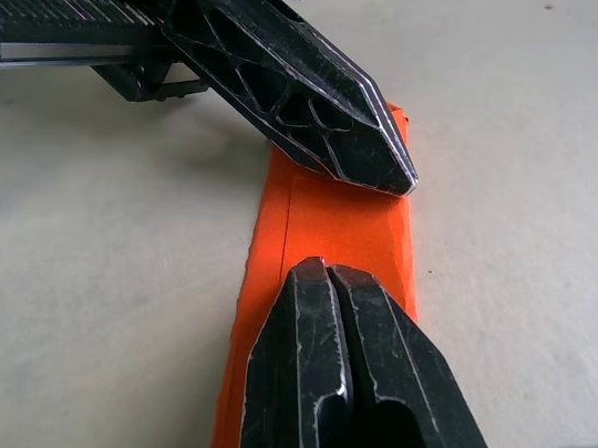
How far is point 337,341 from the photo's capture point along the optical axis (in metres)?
0.06

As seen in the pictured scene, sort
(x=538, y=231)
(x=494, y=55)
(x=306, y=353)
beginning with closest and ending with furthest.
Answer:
(x=306, y=353)
(x=538, y=231)
(x=494, y=55)

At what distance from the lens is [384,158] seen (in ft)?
0.33

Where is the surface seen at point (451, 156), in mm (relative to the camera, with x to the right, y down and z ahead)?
(46, -20, 130)

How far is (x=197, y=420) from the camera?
7.7cm

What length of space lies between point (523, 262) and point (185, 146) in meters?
0.09

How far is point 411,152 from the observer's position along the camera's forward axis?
128mm

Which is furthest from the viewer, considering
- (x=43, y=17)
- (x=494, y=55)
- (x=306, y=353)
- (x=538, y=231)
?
(x=494, y=55)

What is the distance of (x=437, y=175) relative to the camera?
0.408 feet

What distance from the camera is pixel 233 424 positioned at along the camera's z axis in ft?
0.25

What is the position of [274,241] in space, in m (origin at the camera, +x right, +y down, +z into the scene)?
(-0.006, 0.004, 0.107)

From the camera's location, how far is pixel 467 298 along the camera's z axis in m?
0.10

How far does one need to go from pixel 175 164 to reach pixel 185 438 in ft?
0.23

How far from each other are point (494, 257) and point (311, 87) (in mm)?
62

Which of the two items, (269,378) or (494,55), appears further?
(494,55)

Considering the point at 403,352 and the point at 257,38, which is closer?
the point at 403,352

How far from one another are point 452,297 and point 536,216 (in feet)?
0.13

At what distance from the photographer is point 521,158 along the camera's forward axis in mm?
133

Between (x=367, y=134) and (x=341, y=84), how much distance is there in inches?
0.50

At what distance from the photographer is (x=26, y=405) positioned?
7.7 centimetres

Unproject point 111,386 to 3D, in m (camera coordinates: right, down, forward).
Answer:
(-0.035, 0.031, 0.081)

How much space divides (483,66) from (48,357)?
16.3cm
